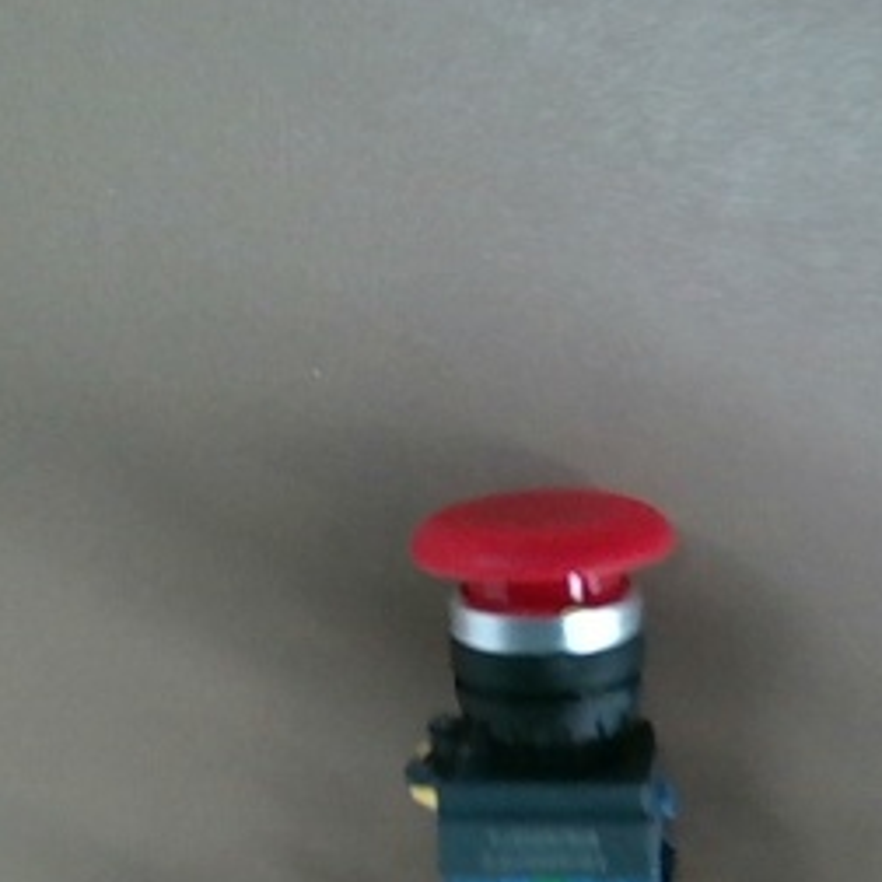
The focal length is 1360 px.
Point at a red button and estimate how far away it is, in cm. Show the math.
Location: (526, 551)
Endpoints: (414, 553), (666, 553)
Span in pixels = 666 - 414 = 252 px
True span ≈ 3.6 cm
Depth = focal length × true span / span in pixels = 1360 × 3.6 / 252 = 19.4 cm
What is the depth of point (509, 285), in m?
0.214
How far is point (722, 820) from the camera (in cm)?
22.7
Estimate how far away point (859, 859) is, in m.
0.227
